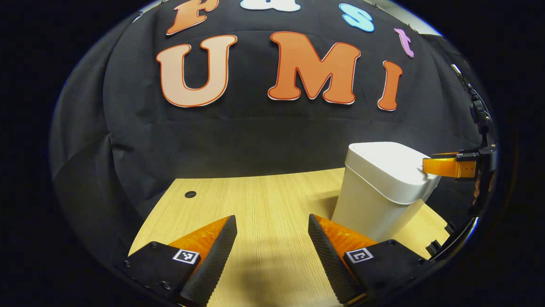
Determine whether the surface at column 339, row 197 is located at a distance greater than 80 cm from the camera. Return a boolean. -> false
How far into the scene is the surface at column 178, row 216, counting from the camera? Answer in cm. Digits only. -> 41.7
how about the surface at column 336, row 190, is it farther than 30 cm from the camera
Return a boolean. -> true
Please compute the straight-line distance between the surface at column 339, row 197 and the surface at column 356, row 159. Answer in cm. Digits only. -> 14.8
Could you estimate how far the surface at column 356, row 159 is from the camera? Answer in cm. Digits only. -> 28.2
Please report the distance between the lens and the surface at column 346, row 241. Answer in cm. Digits only. -> 8.4
Tell me the distance from the viewpoint to the surface at column 287, row 50. Answer in cm. Digits only. -> 39.2
